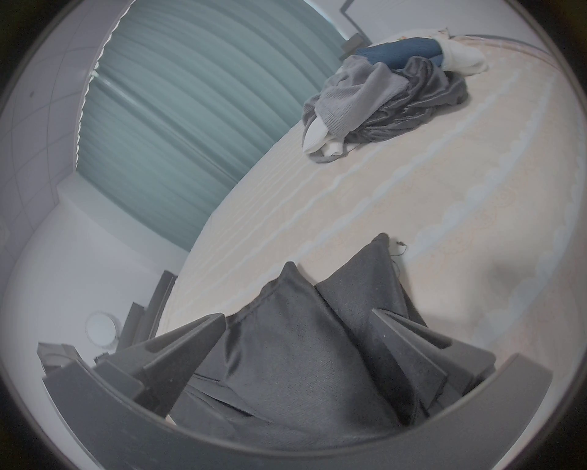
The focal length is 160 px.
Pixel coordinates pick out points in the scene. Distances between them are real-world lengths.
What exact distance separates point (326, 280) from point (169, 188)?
219.0 cm

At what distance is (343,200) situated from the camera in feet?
0.644

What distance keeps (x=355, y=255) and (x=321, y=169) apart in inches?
8.31

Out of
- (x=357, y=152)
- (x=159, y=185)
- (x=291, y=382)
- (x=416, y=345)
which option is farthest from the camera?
(x=159, y=185)

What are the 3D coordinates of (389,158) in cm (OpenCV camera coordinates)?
(12.5, -10.0, 17.3)

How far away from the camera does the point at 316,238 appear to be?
7.62 inches

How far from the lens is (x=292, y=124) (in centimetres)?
124.9

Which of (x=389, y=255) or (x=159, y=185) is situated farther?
(x=159, y=185)

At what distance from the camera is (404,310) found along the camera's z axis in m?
0.077

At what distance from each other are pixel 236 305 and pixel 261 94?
1.556 m

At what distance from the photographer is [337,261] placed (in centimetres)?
15.3

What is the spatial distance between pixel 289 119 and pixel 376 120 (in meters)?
1.358

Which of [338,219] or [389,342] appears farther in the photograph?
[338,219]

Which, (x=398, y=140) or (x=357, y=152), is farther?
(x=357, y=152)

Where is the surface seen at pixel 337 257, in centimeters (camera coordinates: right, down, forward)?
(4.5, 2.2, 15.5)

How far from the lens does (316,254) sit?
0.590ft

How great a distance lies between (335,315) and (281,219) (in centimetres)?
20.5

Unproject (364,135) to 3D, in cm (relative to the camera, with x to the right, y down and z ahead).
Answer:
(11.2, -15.7, 21.0)

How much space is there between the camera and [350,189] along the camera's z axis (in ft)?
0.650

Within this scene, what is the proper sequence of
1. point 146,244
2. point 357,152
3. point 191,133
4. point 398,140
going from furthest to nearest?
point 146,244
point 191,133
point 357,152
point 398,140

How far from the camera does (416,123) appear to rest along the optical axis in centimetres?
15.4

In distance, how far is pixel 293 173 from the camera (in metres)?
0.386

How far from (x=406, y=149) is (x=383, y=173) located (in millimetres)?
49
